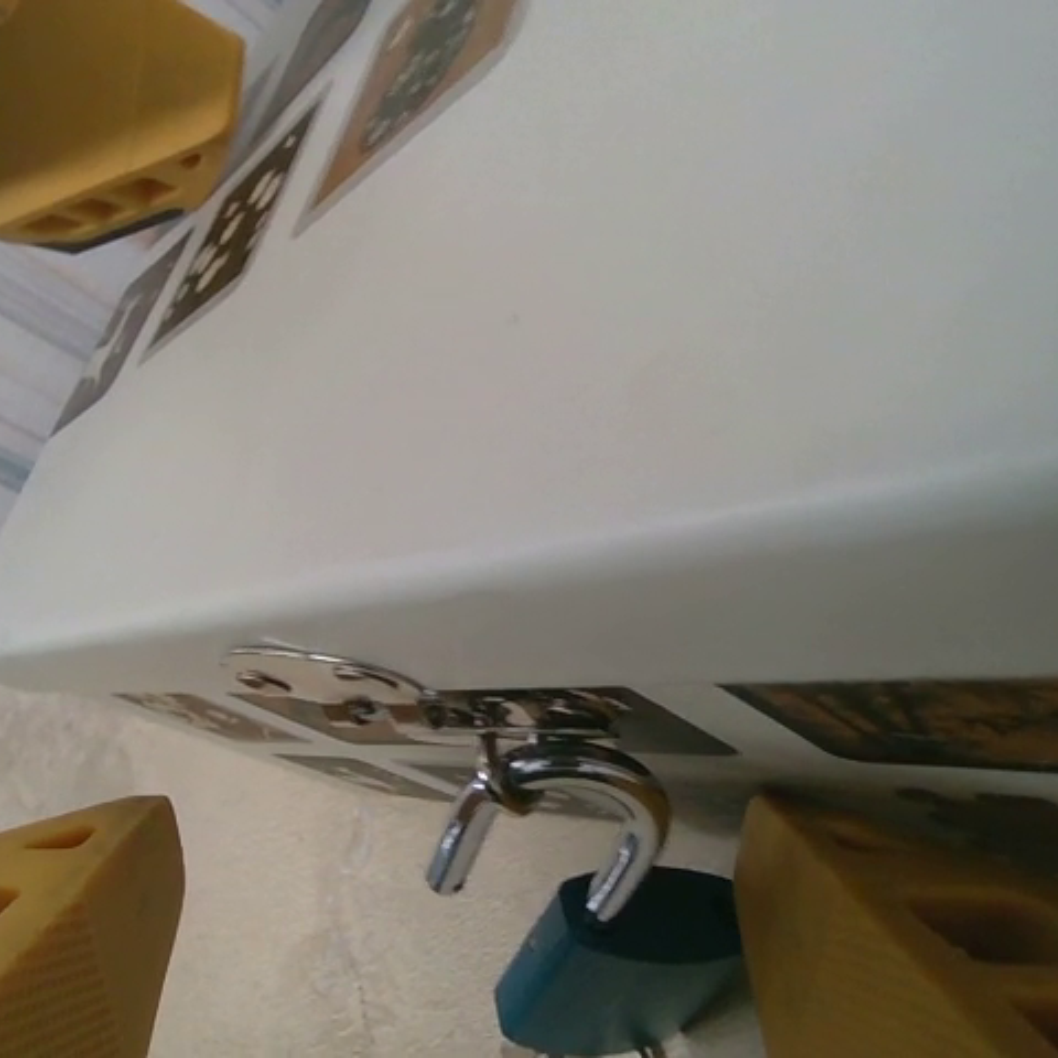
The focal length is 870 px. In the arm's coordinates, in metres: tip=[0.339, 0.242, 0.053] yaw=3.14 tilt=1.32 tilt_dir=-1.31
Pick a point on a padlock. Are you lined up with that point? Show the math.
Padlock: pixel (602, 986)
Going straight down, the gripper lands at: (459, 836)
Offset right in the picture ~ 0.000 m
Offset up in the picture ~ -0.010 m
Picture right, in the arm's axes = (cos(yaw), sin(yaw)) = (cos(3.14), sin(3.14)) = (-1.000, 0.002)
Picture up, in the arm's axes = (-sin(yaw), cos(yaw)) = (-0.002, -1.000)
Move = offset right * picture right + offset up * picture up = 0.000 * (-1.000, 0.002) + (-0.010) * (-0.002, -1.000) = (0.000, 0.010) m
Goal = tip + move = (0.339, 0.242) + (0.000, 0.010) = (0.339, 0.252) m
Distance to move = sqrt(0.000**2 + 0.010**2) = 0.010 m
Lined up (within 0.02 m)? 0.010 < 0.02, so yes
